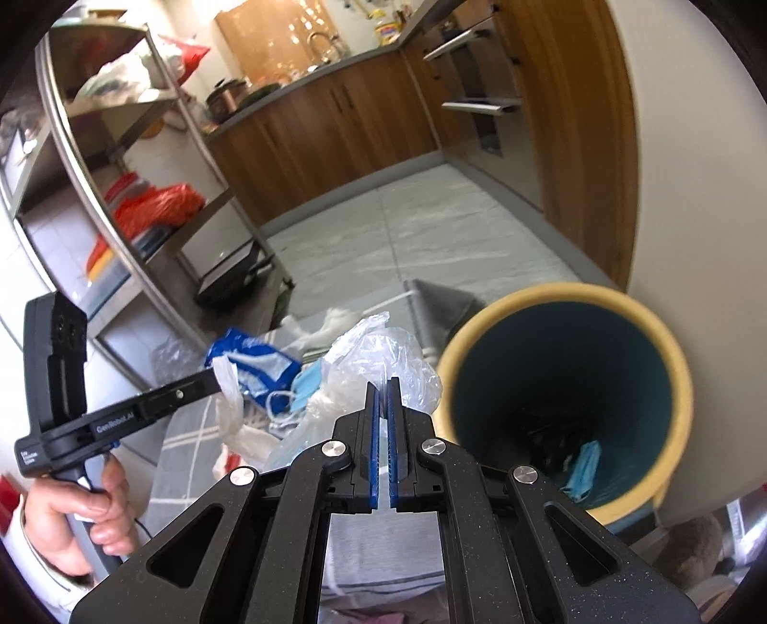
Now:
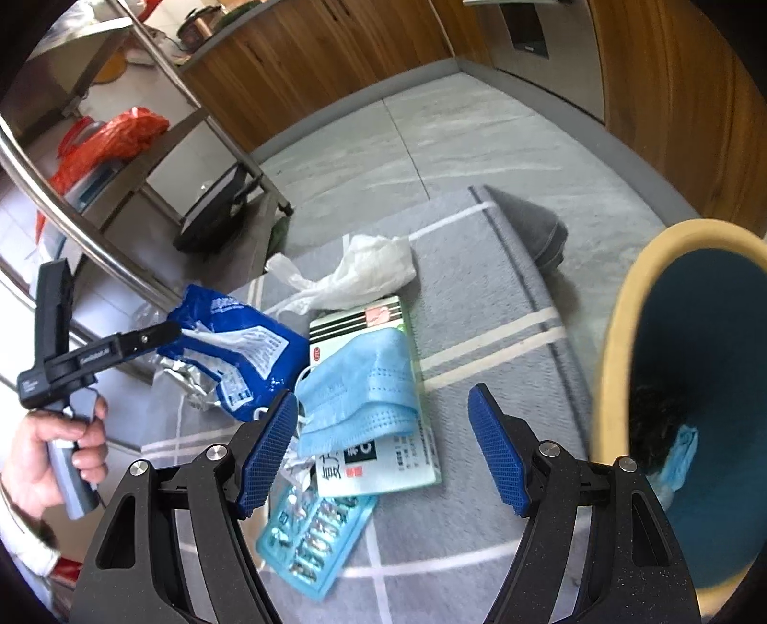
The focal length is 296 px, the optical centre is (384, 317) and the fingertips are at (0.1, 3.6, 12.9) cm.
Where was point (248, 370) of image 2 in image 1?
[266, 377]
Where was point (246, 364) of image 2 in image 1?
[265, 374]
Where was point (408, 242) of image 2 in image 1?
[362, 315]
